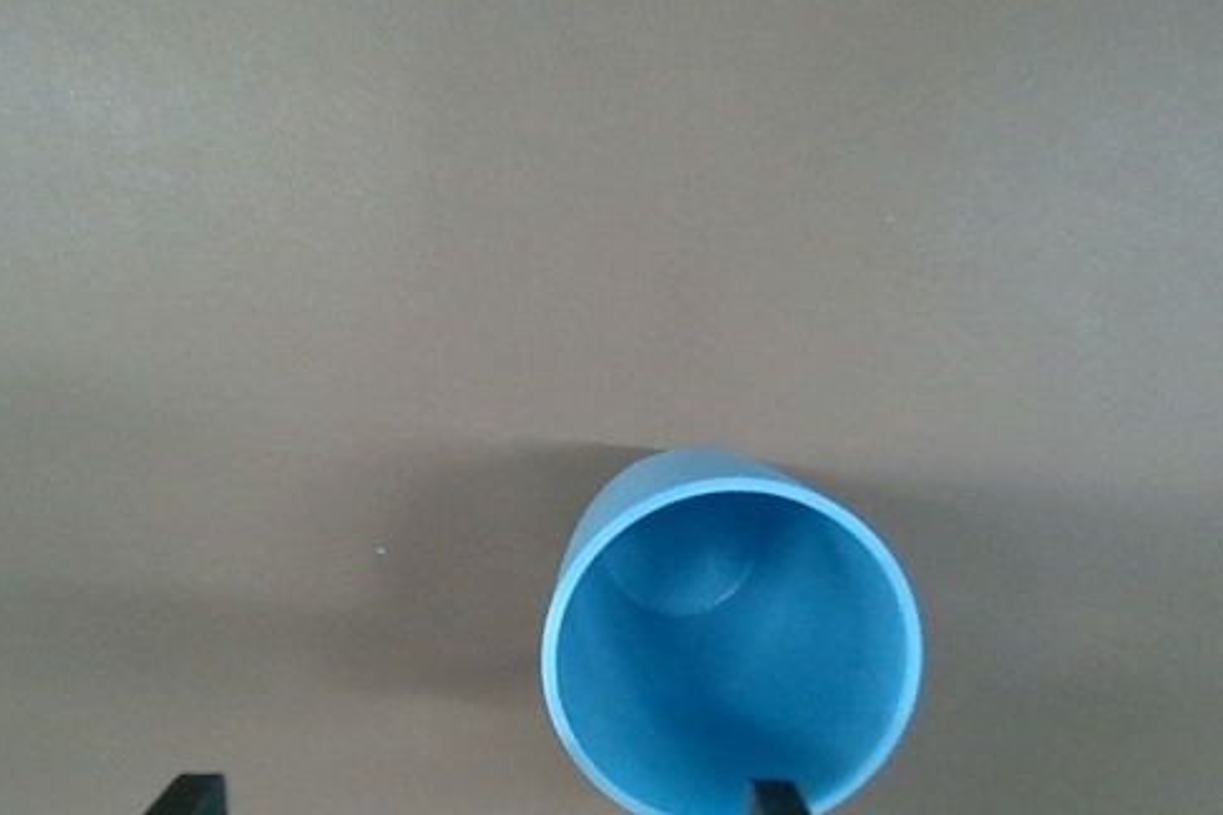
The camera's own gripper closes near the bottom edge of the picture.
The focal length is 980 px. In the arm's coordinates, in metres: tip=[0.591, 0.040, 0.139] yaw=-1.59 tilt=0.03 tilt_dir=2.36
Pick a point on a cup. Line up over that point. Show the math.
Cup: pixel (731, 635)
Where the gripper would land: (530, 583)
Gap right in the image ≈ 0.059 m
Gap up in the image ≈ -0.011 m
Image right, in the arm's axes = (cos(yaw), sin(yaw)) = (cos(-1.59), sin(-1.59)) = (-0.019, -1.000)
Image up, in the arm's axes = (-sin(yaw), cos(yaw)) = (1.000, -0.019)
Move = gap right × image right + gap up × image up = 0.059 × (-0.019, -1.000) + (-0.011) × (1.000, -0.019) = (-0.012, -0.059) m
New position = tip + move = (0.591, 0.040) + (-0.012, -0.059) = (0.579, -0.019) m
Distance to move = √((-0.012)² + (-0.059)²) = 0.060 m
Already lined up (within 0.02 m)? 0.060 ≥ 0.02, so no
